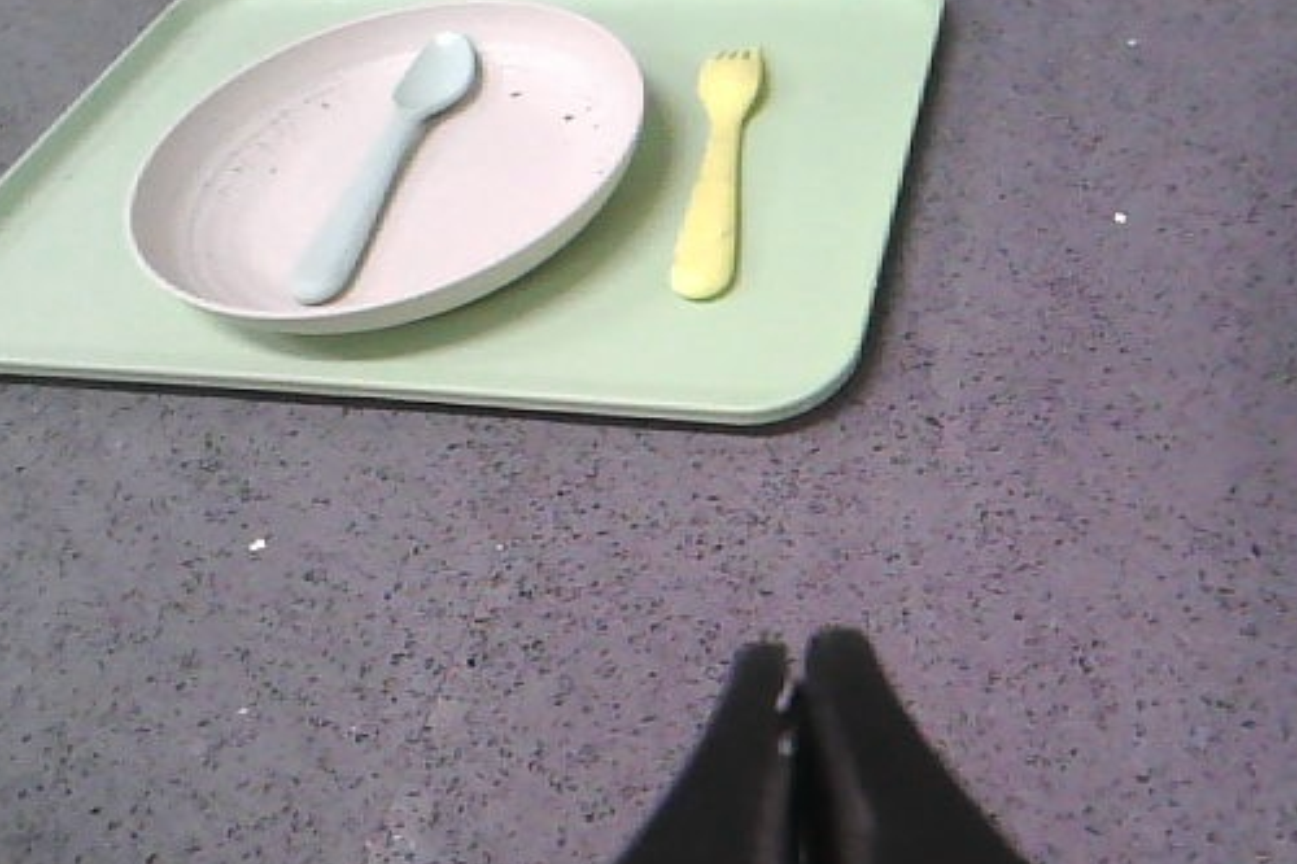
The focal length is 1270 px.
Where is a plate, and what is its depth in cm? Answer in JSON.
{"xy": [520, 167], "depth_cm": 50.4}
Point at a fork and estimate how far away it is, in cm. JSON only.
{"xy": [732, 76], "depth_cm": 52.2}
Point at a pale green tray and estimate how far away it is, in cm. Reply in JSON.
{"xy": [587, 336], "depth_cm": 43.6}
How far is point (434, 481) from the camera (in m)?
0.402
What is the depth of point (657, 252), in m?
0.463
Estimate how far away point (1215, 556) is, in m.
0.347
